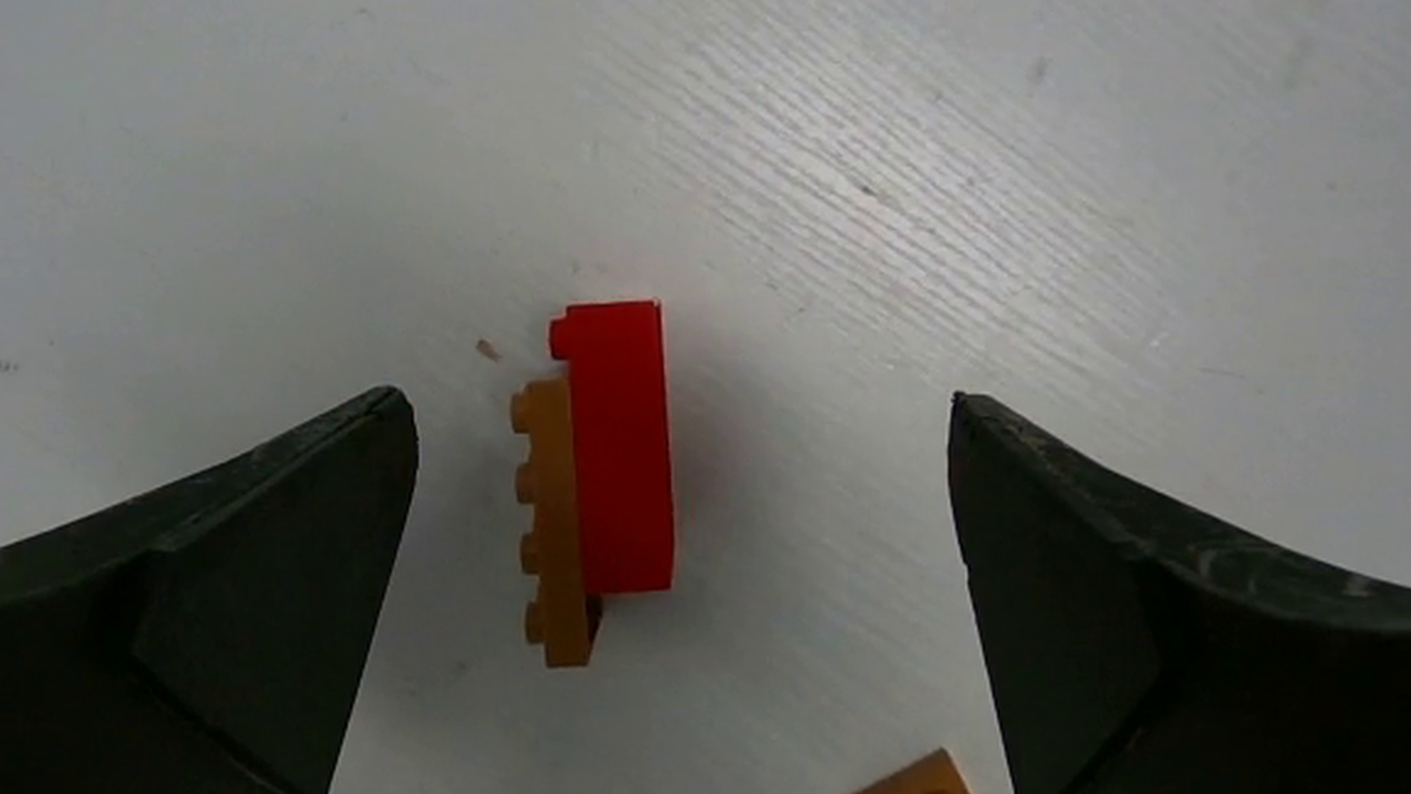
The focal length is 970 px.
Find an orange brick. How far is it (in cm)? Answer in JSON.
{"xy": [549, 555], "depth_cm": 20.9}
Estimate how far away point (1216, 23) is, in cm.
23.7
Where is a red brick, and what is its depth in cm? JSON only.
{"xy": [613, 444], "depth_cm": 20.8}
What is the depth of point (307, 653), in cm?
11.1
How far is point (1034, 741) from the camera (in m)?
0.109
